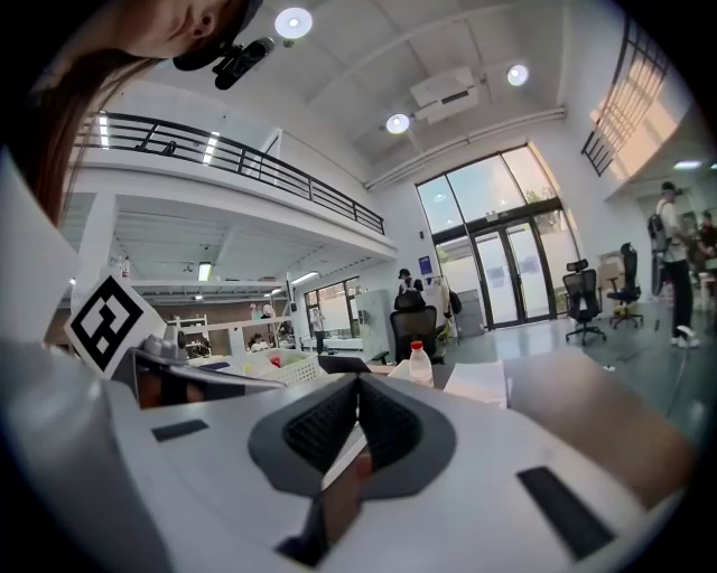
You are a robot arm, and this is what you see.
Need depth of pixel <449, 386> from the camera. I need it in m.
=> 0.519 m
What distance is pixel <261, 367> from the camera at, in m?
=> 0.508 m
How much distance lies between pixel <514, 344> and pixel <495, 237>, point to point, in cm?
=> 242.6 cm
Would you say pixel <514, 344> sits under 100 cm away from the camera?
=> No
